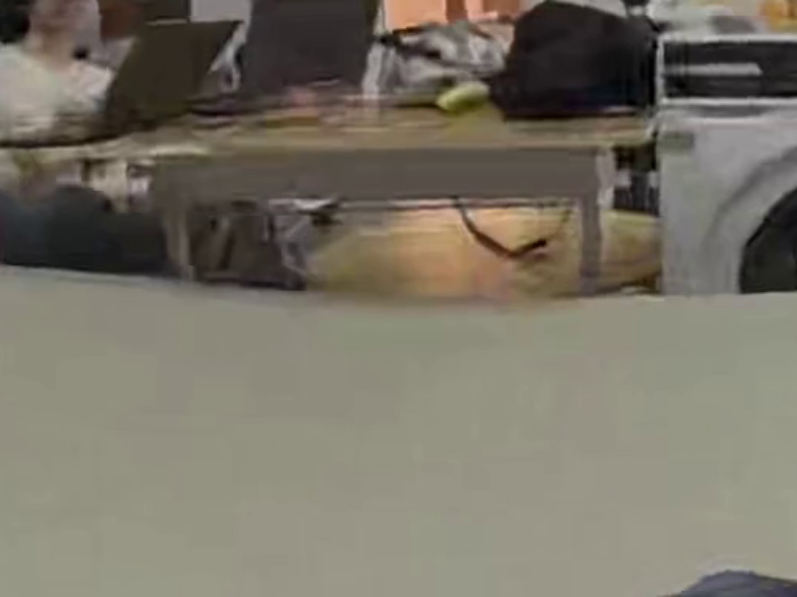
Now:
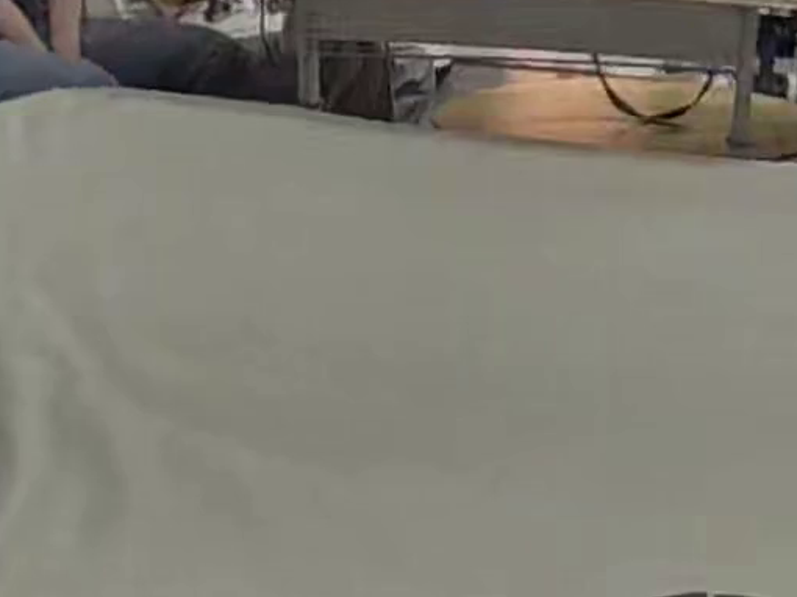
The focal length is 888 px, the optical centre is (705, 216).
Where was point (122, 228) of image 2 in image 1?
out of view
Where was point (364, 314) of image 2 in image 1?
[194, 496]
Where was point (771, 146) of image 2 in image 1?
[625, 270]
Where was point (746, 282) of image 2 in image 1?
[551, 434]
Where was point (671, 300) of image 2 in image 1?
[475, 461]
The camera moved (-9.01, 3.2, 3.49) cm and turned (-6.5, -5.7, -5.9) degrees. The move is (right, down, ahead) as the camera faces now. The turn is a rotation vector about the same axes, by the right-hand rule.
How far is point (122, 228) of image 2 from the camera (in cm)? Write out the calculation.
In image 1: out of view, so can't triangulate
Depth ≈ 61.5 cm
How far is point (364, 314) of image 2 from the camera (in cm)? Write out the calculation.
In image 1: (194, 496)
Lens distortion: too large to triangulate
Depth ≈ 52.1 cm
